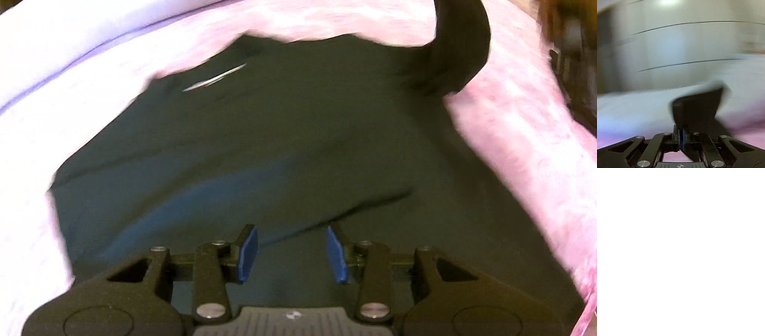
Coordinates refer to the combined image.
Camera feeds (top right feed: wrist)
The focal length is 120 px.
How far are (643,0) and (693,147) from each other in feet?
6.119

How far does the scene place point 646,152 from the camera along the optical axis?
6.3 centimetres

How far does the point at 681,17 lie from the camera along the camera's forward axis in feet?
4.673

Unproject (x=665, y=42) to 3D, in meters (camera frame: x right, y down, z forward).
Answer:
(-0.190, -0.522, 1.511)

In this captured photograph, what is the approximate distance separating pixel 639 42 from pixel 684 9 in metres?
0.722

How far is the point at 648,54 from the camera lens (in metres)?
1.571

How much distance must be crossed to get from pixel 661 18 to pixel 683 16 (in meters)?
0.285

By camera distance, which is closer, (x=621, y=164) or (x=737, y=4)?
(x=621, y=164)

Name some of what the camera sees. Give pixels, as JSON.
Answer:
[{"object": "sleeve", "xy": [697, 109]}]

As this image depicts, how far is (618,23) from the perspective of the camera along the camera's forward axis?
4.946ft

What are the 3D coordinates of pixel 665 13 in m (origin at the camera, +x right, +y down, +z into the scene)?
(-0.189, -0.917, 1.426)

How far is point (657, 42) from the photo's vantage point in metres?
1.519

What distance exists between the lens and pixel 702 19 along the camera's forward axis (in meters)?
1.400

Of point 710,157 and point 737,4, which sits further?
point 737,4

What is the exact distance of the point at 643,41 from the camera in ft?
5.037

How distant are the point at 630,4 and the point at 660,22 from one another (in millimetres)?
573

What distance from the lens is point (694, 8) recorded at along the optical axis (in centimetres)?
137.8
